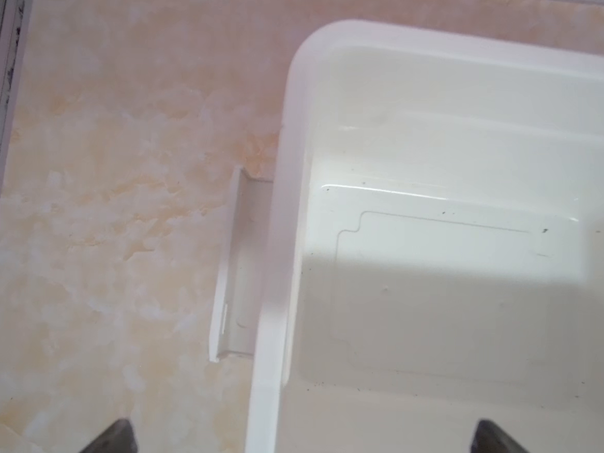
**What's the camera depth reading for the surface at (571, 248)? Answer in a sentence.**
The camera is 342 millimetres from the surface at (571, 248).

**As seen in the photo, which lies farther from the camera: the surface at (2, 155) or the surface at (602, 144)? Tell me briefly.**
the surface at (2, 155)

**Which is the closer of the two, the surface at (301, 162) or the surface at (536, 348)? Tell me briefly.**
Closer: the surface at (301, 162)

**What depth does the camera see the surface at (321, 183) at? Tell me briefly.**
338 millimetres.

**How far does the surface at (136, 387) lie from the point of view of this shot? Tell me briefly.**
About 303 millimetres.

